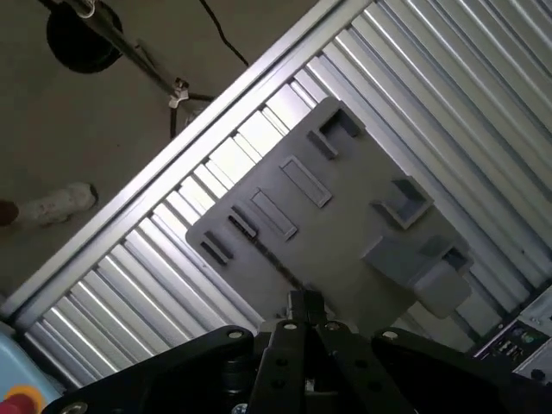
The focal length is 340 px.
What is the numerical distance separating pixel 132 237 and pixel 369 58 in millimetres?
304

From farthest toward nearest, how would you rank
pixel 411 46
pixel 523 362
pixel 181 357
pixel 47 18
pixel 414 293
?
pixel 47 18 > pixel 411 46 > pixel 523 362 > pixel 414 293 > pixel 181 357

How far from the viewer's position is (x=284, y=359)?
9.3 cm

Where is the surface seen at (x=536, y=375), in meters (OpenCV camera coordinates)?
(0.223, 0.141, 0.290)

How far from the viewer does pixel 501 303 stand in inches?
14.16

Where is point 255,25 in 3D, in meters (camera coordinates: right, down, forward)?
(-0.067, -0.592, 1.082)

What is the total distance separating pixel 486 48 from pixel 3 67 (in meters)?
1.352

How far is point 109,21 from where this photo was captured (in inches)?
17.45

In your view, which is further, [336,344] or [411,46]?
[411,46]

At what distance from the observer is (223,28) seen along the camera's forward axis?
108.2cm

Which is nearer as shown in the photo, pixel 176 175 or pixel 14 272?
pixel 176 175

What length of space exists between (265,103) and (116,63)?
956 millimetres

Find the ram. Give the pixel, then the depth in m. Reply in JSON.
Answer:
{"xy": [263, 251], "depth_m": 0.343}

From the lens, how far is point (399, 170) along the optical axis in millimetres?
345

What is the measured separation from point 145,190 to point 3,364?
20.5cm

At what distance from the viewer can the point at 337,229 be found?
1.130ft

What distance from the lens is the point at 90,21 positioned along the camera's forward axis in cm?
41.8

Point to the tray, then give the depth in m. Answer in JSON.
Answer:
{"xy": [344, 216], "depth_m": 0.344}

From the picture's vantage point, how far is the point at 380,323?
0.354m
